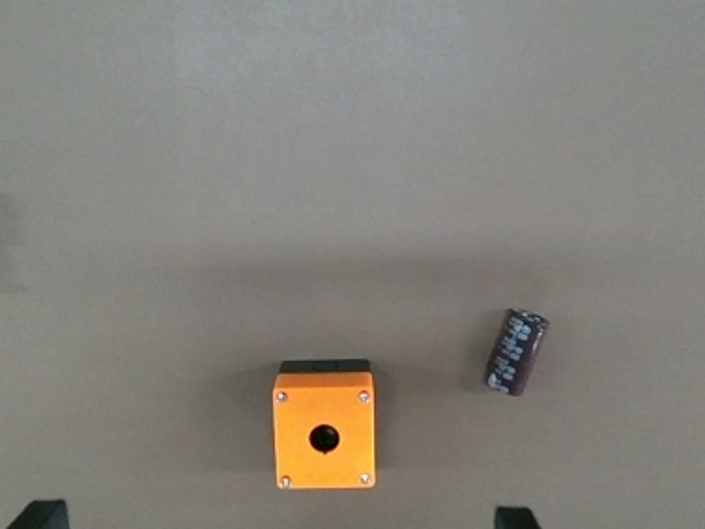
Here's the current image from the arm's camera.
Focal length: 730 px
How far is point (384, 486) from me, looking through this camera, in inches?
~23.5 inches

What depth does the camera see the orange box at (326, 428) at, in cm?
~53.0 centimeters

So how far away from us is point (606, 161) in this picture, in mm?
~545 millimeters

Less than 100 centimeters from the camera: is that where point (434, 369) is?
yep

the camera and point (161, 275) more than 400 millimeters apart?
yep

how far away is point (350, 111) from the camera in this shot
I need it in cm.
~53.5 centimeters

